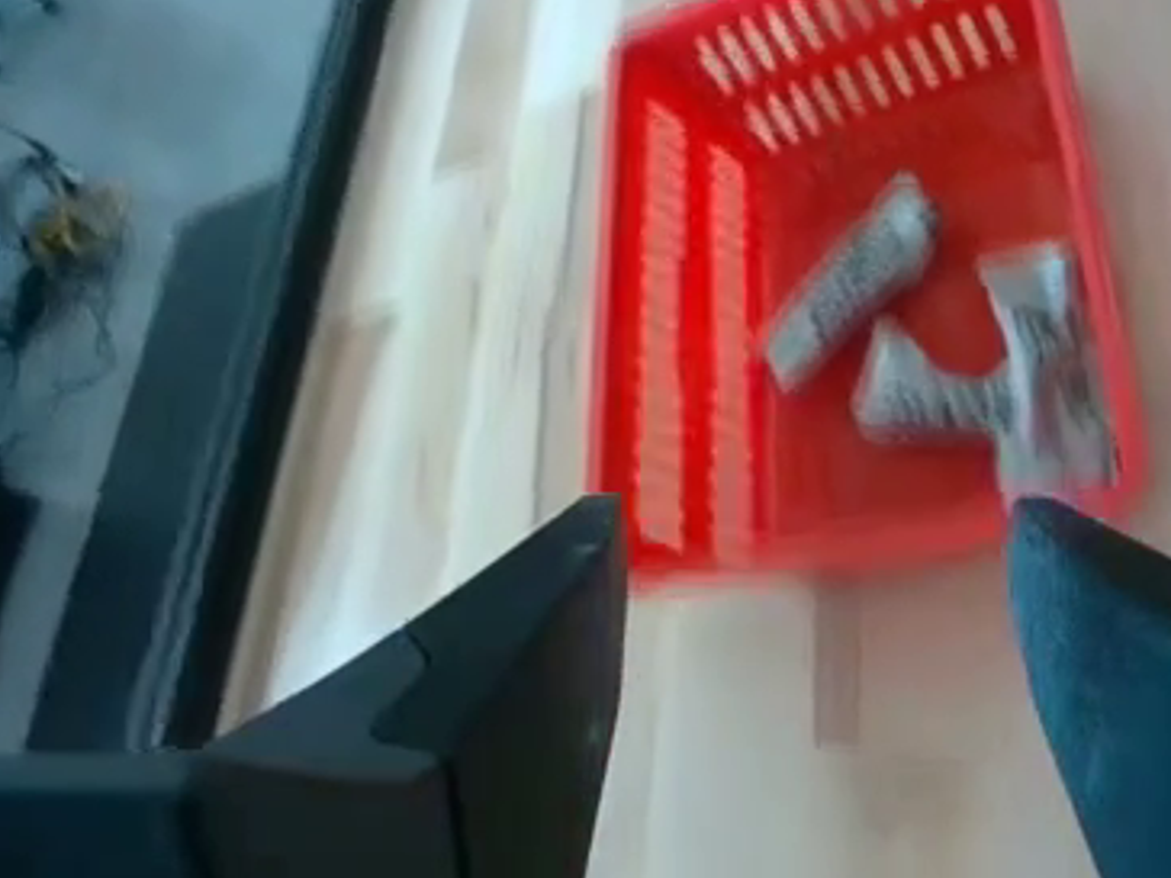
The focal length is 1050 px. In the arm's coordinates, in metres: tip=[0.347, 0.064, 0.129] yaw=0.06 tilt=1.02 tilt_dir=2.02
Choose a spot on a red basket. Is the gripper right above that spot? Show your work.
Red basket: at (863, 62)
Spot straight below the gripper: (1119, 752)
Gap right in the picture ≈ -0.024 m
Gap up in the picture ≈ 0.170 m
Picture right, in the arm's axes = (cos(yaw), sin(yaw)) = (cos(0.06), sin(0.06)) = (0.998, 0.060)
Picture up, in the arm's axes = (-sin(yaw), cos(yaw)) = (-0.060, 0.998)
Move = gap right × picture right + gap up × picture up = -0.024 × (0.998, 0.060) + 0.170 × (-0.060, 0.998) = (-0.034, 0.168) m
New position = tip + move = (0.347, 0.064) + (-0.034, 0.168) = (0.313, 0.232) m
Distance to move = √((-0.034)² + 0.168²) = 0.171 m
Lined up (within 0.02 m)? 0.171 ≥ 0.02, so no
